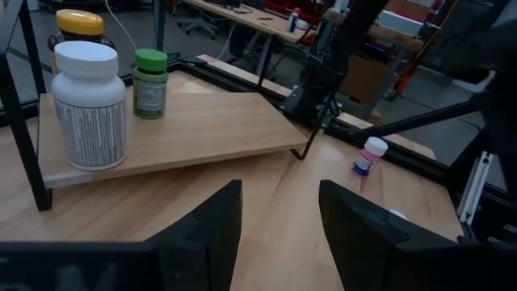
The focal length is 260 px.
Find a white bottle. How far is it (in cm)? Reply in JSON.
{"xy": [89, 88], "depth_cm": 24.6}
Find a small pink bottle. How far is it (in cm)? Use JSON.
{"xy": [376, 145], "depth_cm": 48.7}
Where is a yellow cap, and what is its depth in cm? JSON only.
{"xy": [79, 23], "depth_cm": 29.6}
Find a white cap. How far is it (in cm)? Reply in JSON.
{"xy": [86, 60], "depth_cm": 23.3}
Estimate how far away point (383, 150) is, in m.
0.486
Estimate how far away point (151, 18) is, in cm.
368.0
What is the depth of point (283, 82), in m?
2.918
